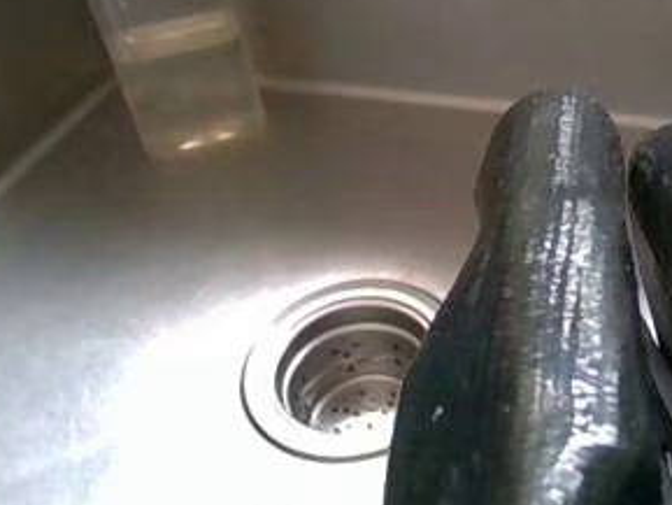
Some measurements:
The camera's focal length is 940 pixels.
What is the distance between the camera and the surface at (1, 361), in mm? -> 509
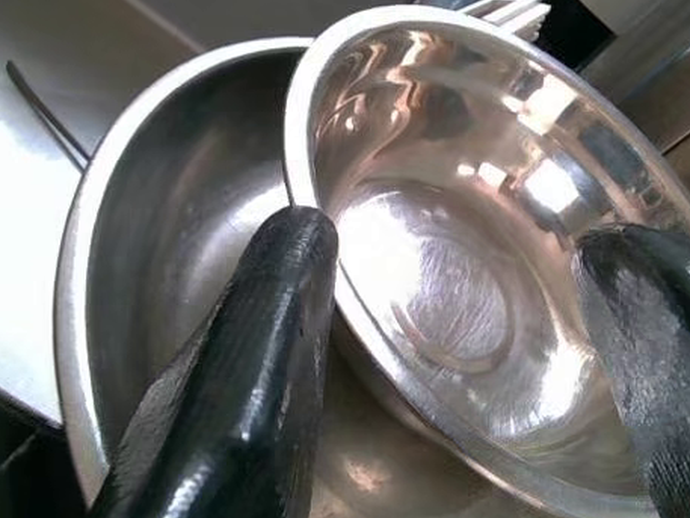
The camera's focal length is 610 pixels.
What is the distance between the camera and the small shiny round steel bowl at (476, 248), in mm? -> 180
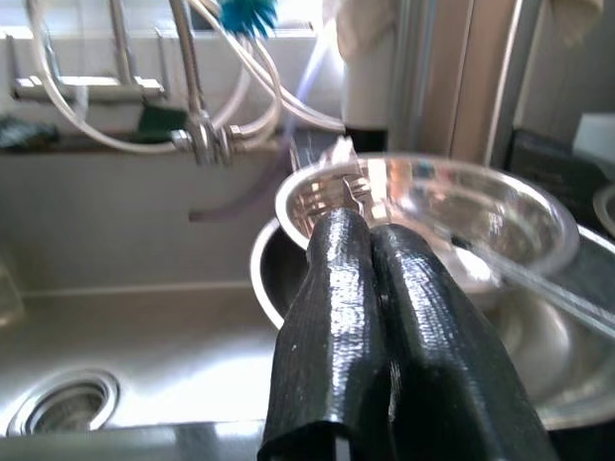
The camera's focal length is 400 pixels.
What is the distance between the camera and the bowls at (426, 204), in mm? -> 252
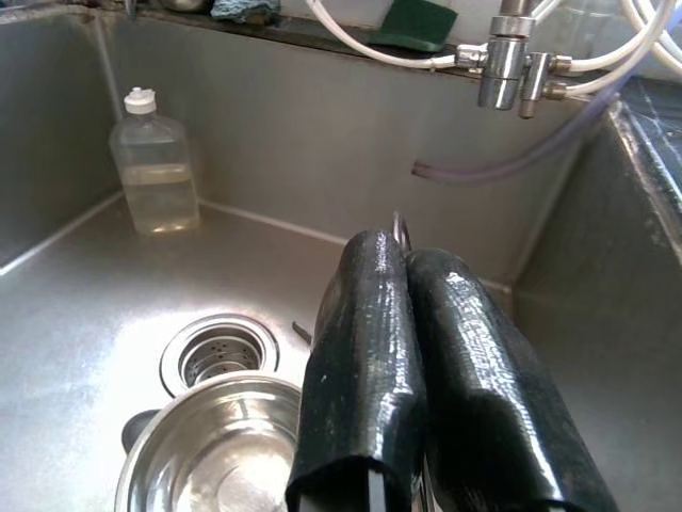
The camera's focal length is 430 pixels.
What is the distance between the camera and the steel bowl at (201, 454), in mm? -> 325
